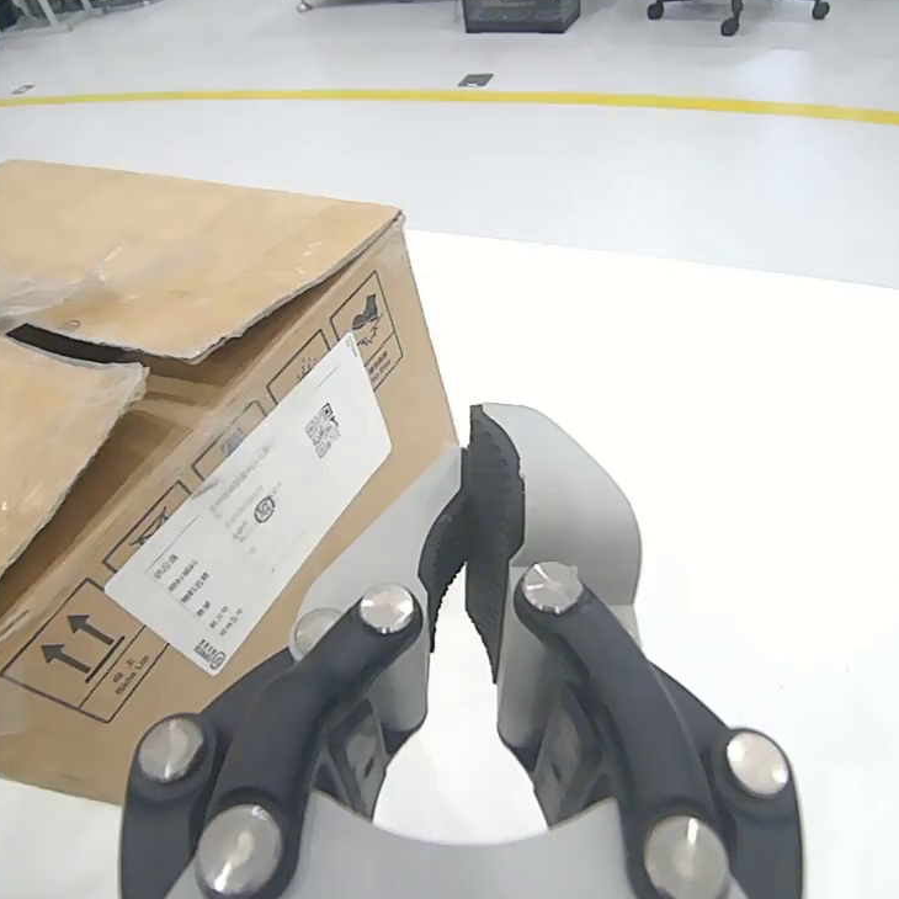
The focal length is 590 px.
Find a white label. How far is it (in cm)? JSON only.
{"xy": [233, 544], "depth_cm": 21.0}
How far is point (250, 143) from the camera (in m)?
2.160
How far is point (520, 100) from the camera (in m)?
2.054
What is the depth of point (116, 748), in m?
0.191
